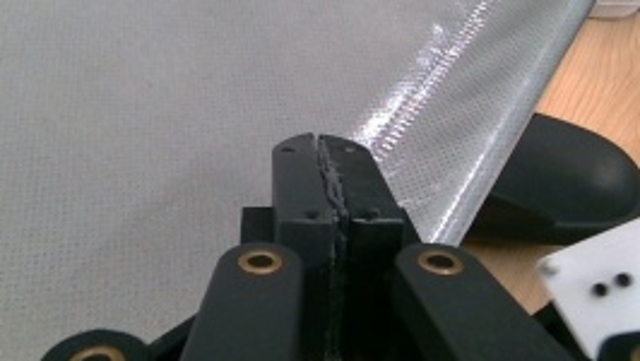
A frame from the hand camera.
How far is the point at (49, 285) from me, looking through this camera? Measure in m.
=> ~0.108 metres
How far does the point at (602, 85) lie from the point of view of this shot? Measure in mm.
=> ~443 millimetres
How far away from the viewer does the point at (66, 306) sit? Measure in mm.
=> ~106 millimetres
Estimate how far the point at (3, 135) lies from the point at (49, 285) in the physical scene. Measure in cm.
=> ~4.1 centimetres
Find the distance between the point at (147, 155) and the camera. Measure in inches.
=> ~5.1 inches
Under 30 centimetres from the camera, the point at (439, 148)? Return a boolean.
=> true
